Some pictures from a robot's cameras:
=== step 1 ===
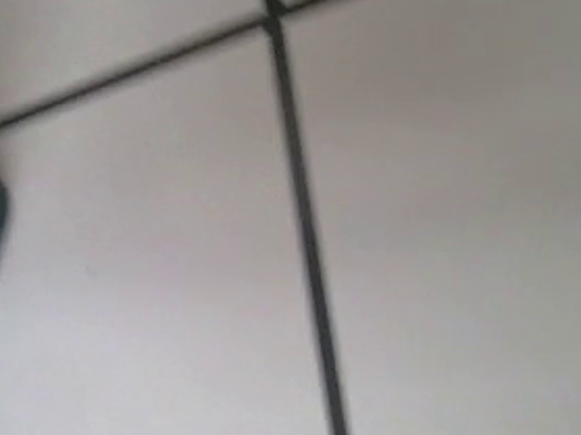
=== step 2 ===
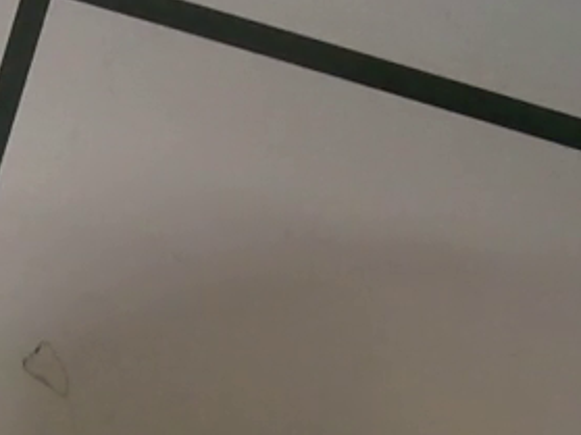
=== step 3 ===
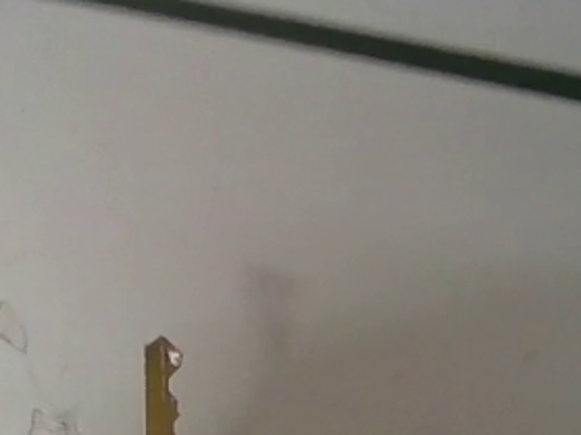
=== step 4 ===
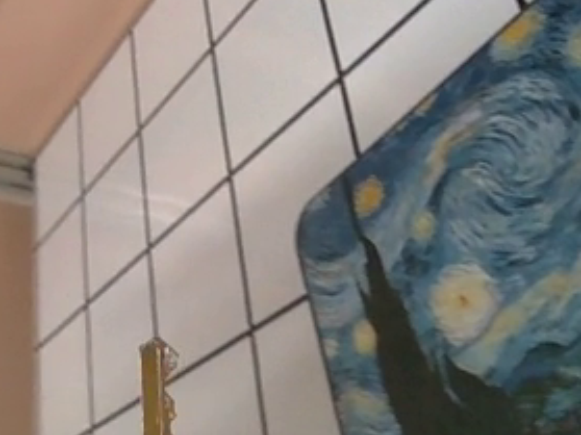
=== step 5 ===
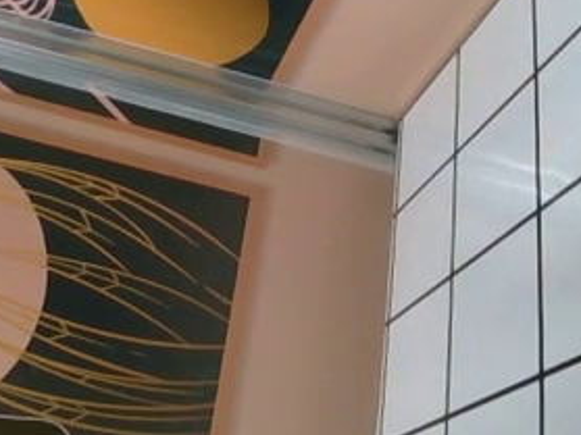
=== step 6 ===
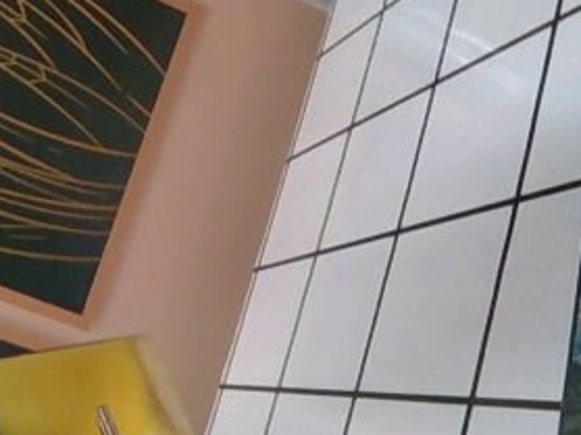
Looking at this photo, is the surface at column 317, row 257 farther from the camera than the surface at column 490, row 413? yes
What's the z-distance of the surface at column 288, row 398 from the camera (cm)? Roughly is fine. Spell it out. fifty-five centimetres
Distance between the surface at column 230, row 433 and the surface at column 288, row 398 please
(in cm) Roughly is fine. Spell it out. eight centimetres
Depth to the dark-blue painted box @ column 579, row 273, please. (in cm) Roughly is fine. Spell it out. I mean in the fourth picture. twenty-two centimetres
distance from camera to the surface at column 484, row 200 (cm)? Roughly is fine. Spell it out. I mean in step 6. forty-four centimetres
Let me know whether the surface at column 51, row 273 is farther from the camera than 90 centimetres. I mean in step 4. no
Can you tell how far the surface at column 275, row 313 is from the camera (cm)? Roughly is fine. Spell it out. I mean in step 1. seventeen centimetres
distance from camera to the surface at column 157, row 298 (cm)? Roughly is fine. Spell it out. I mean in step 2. eleven centimetres
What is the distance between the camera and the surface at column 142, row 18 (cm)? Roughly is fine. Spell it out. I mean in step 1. nineteen centimetres
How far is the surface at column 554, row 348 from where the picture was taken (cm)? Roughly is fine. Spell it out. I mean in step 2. eleven centimetres
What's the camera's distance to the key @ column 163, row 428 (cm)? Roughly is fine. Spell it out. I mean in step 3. eleven centimetres
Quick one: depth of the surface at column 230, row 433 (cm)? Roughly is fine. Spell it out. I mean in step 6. sixty centimetres
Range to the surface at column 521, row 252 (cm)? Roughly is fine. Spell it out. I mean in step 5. fifty-one centimetres
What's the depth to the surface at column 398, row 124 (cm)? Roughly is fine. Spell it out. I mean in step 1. sixteen centimetres
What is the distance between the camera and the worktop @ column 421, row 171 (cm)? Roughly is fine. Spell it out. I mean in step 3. eleven centimetres
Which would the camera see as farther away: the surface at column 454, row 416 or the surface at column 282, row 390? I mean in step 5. the surface at column 282, row 390
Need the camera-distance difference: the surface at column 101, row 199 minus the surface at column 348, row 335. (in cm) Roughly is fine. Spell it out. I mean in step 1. three centimetres
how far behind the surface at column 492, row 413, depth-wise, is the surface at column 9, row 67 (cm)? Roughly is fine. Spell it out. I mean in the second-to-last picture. twenty-seven centimetres
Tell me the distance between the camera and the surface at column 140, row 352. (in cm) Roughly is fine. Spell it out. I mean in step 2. eleven centimetres
